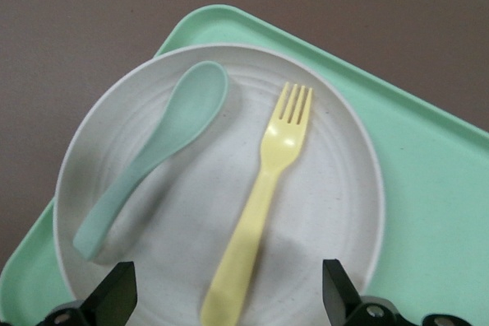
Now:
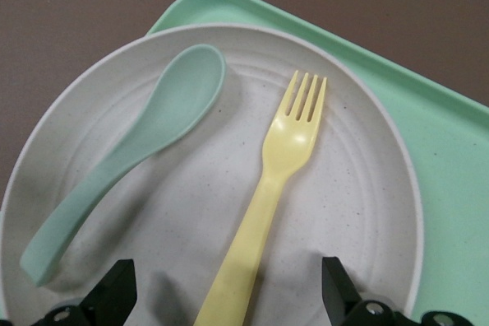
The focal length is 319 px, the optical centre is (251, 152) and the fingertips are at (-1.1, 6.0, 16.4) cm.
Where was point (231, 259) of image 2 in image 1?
[237, 237]
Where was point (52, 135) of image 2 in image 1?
[87, 140]
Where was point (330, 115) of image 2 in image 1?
[316, 119]
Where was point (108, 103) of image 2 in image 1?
[131, 111]
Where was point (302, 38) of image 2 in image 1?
[292, 53]
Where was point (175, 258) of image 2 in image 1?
[193, 237]
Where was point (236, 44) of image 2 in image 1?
[236, 59]
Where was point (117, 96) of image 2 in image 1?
[137, 105]
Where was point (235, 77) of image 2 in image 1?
[236, 86]
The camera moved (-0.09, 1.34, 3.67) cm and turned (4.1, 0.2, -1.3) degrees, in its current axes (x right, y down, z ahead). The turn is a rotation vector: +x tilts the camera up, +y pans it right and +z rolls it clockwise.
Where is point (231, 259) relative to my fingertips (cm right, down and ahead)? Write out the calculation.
In image 1: (237, 237)
Lens distortion: small
Without the rotation = (237, 237) rotated by (-4.1, -0.2, 1.3) degrees = (233, 262)
Disparity in y = 262 − 259 = 3 px, too small to triangulate
Estimated depth ≈ 15.4 cm
Right of the camera = (x − centre x) × depth / focal length = (231 − 251) × 15.4 / 319 = -1.0 cm
Down from the camera = (y − centre y) × depth / focal length = (259 − 152) × 15.4 / 319 = 5.2 cm
From the fingertips = (right, down, depth) − fingertips = (-1.0, 5.2, 15.4) − (-1.1, 6.0, 16.4) = (0.1, -0.8, -1.0) cm
Between the fingers? yes
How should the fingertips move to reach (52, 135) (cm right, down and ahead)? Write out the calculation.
In image 1: (87, 140)
Lens distortion: small
Without the rotation = (87, 140) rotated by (-4.1, -0.2, 1.3) degrees = (86, 159)
Disparity in x = 86 − 52 = 34 px
Pixels from centre = 86 − 251 = -165 px
Depth = (focal length × move right − pixels from centre × move ahead) / disparity = (319 × (-0.09) − (-165) × 3.67) / 34 = (-28.71 − (-605.55)) / 34 = 576.84 / 34 = 17.0 cm
Right of the camera = (x − centre x) × depth / focal length = (52 − 251) × 17.0 / 319 = -10.6 cm
Down from the camera = (y − centre y) × depth / focal length = (135 − 152) × 17.0 / 319 = -0.9 cm
From the fingertips = (right, down, depth) − fingertips = (-10.6, -0.9, 17.0) − (-1.1, 6.0, 16.4) = (-9.5, -6.9, 0.6) cm
Between the fingers? no
